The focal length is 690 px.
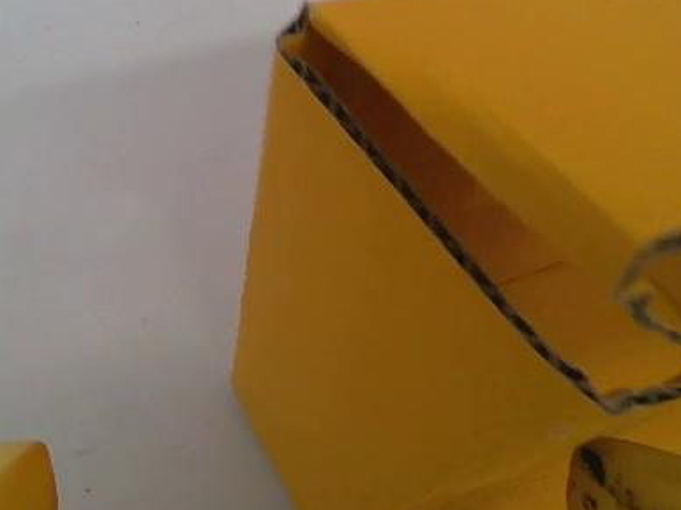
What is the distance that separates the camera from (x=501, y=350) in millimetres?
68

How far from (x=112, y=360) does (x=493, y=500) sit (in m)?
0.085

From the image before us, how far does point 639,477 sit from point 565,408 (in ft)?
0.078

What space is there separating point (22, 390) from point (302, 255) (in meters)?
0.082

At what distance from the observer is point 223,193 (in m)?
0.169

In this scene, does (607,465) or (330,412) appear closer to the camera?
(607,465)

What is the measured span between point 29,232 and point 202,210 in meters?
0.040

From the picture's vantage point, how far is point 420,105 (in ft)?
0.226

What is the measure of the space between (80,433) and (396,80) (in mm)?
106

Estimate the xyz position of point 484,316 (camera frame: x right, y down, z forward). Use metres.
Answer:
(0.014, 0.006, 0.068)

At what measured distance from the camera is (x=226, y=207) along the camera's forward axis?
0.550ft

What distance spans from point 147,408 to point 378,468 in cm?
6.3

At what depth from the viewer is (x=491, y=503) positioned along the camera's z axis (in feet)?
0.480

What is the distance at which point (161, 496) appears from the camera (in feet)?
0.454

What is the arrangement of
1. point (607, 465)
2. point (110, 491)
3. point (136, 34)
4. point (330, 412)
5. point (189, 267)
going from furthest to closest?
point (136, 34), point (189, 267), point (110, 491), point (330, 412), point (607, 465)

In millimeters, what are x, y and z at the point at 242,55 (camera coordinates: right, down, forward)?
(-27, -55, 188)

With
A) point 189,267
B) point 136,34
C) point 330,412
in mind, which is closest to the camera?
point 330,412

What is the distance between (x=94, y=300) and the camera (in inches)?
5.98

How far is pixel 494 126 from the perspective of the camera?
68 millimetres

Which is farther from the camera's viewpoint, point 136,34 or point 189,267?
point 136,34

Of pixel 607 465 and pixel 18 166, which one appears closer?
pixel 607 465

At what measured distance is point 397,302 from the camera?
0.079 m

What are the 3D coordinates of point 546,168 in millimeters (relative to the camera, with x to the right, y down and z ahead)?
(19, -8, 65)
